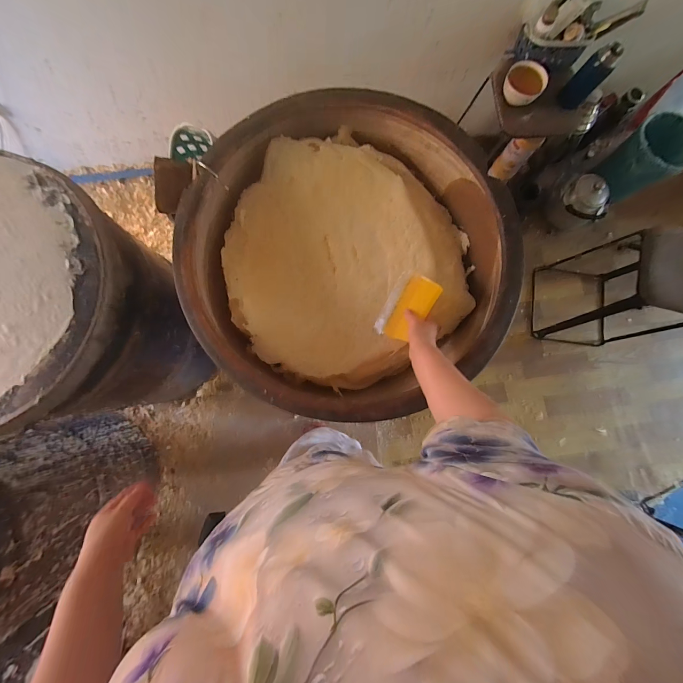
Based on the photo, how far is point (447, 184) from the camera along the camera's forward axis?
73.8cm

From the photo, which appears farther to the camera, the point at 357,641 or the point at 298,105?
the point at 298,105

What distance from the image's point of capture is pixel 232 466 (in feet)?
4.119

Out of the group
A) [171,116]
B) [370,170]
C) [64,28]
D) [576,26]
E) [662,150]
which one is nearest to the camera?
[370,170]

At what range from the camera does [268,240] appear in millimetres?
697

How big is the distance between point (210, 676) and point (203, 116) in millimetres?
1502

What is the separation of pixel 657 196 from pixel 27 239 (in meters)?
2.385

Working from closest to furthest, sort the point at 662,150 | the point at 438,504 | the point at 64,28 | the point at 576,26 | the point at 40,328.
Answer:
1. the point at 438,504
2. the point at 40,328
3. the point at 64,28
4. the point at 576,26
5. the point at 662,150

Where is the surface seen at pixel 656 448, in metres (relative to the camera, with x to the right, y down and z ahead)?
(1.218, 0.415, 1.158)

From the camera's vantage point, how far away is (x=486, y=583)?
6.22 inches

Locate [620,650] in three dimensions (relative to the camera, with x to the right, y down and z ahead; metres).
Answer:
(0.114, 0.126, 0.122)

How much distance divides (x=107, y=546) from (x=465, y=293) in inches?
31.05

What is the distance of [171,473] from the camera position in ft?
4.076

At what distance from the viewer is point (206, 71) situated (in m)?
1.048

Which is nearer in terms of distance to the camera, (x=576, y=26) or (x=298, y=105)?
(x=298, y=105)

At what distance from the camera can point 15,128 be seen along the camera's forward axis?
3.371 feet

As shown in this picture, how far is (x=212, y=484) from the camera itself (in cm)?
124.0

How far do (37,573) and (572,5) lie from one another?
2146mm

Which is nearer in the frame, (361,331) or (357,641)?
(357,641)

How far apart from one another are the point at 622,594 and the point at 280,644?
18.6cm

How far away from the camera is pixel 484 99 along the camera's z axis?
1212 mm

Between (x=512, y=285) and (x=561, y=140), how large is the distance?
1.096 metres

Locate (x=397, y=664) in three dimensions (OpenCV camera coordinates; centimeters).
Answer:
(2.7, 15.6, 14.4)
